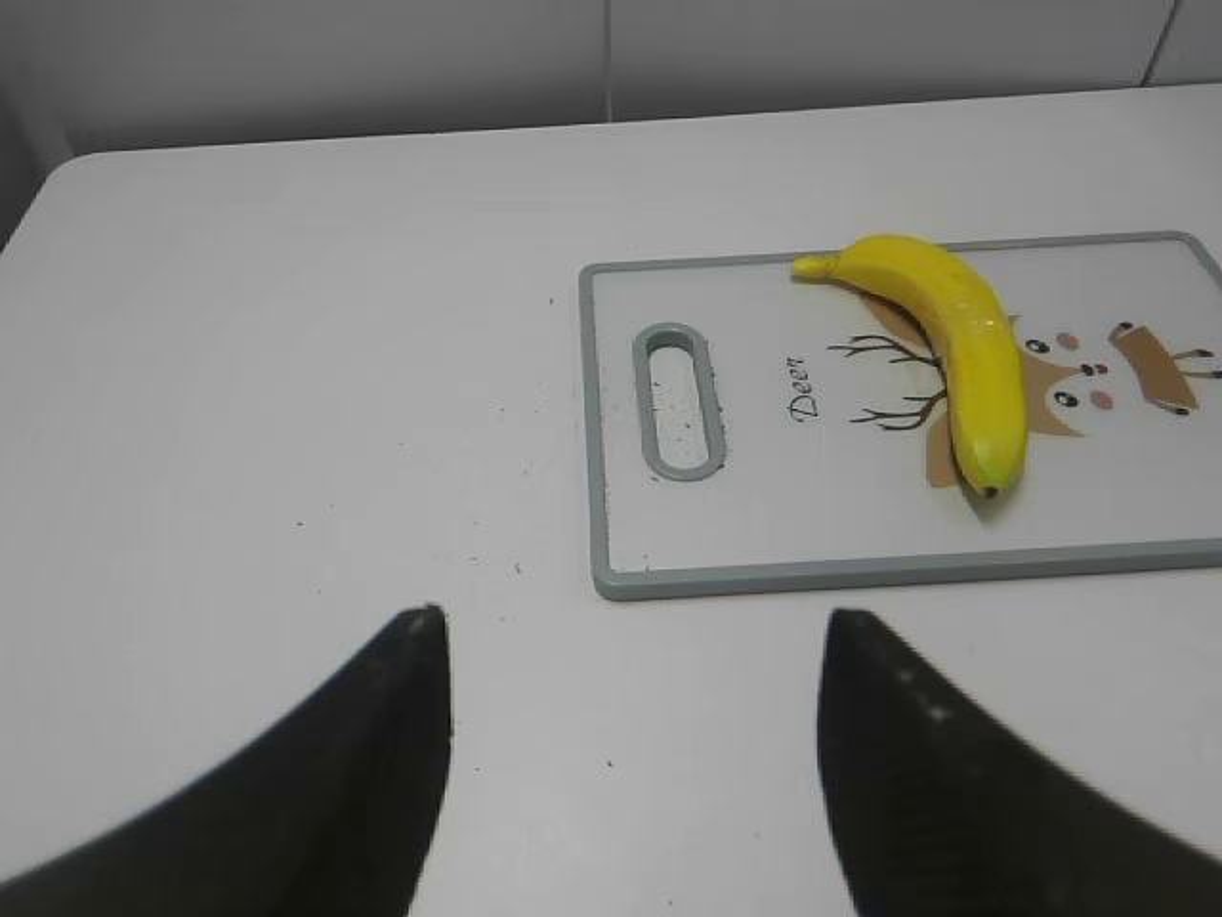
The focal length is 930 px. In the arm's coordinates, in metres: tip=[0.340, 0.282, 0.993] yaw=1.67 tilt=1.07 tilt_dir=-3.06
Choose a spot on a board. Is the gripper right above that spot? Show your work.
Board: at (800, 553)
Where the gripper would land: below the picture
Gap right in the picture ≈ 0.092 m
Gap up in the picture ≈ 0.184 m
Picture right, in the arm's axes = (cos(yaw), sin(yaw)) = (cos(1.67), sin(1.67)) = (-0.099, 0.995)
Picture up, in the arm's axes = (-sin(yaw), cos(yaw)) = (-0.995, -0.099)
Move = gap right × picture right + gap up × picture up = 0.092 × (-0.099, 0.995) + 0.184 × (-0.995, -0.099) = (-0.192, 0.073) m
Goal = tip + move = (0.340, 0.282) + (-0.192, 0.073) = (0.148, 0.355) m
Length of the move = √((-0.192)² + 0.073²) = 0.205 m
Lined up (within 0.02 m)? 0.205 ≥ 0.02, so no
